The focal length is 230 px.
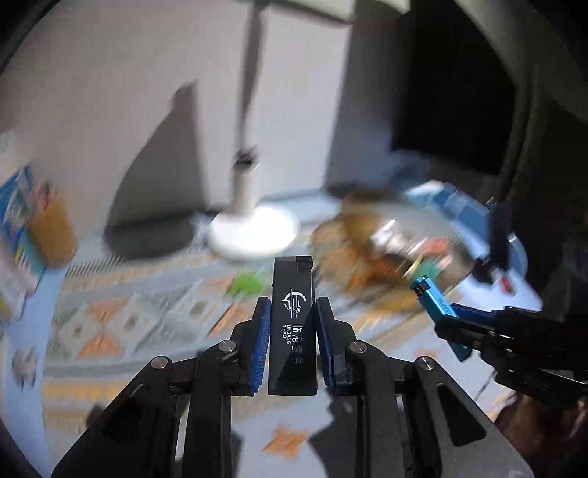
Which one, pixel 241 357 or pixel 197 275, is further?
pixel 197 275

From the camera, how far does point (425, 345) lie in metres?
0.25

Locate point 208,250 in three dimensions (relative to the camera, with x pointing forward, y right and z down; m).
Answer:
(0.358, -0.136, 0.008)

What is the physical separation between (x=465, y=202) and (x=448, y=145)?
183 mm

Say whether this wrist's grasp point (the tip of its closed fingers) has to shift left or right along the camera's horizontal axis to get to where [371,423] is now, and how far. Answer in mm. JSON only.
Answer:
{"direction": "right", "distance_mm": 22}

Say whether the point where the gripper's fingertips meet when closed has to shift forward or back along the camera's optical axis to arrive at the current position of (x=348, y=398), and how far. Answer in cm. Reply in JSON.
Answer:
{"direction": "forward", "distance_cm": 6.6}

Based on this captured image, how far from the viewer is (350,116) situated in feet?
1.44

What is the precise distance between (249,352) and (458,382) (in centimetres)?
30.2

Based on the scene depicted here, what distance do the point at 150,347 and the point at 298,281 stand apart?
0.22 m

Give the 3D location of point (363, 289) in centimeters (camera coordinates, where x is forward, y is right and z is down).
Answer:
(32.6, 10.9, 6.7)

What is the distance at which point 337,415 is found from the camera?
0.590ft

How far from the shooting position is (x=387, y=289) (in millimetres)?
329

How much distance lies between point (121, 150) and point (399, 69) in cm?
64.3

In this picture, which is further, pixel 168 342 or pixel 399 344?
pixel 399 344

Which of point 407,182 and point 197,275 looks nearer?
point 197,275

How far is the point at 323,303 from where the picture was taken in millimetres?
113

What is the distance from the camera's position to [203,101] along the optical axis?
1.021ft

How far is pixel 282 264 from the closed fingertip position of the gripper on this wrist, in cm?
2.4

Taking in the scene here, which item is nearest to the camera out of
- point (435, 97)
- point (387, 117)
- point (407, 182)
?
point (435, 97)

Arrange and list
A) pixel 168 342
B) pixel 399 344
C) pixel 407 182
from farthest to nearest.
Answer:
pixel 407 182, pixel 399 344, pixel 168 342

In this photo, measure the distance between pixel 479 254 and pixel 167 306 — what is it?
688mm

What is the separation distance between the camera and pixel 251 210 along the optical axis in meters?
0.40

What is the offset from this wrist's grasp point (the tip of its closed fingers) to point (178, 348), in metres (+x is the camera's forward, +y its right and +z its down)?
(0.089, -0.130, 0.085)

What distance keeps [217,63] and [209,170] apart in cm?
20.8

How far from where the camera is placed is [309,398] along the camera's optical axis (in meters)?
0.20

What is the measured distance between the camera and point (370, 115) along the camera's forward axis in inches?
17.88

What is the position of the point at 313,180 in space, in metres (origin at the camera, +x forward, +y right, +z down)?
(0.512, 0.051, -0.152)
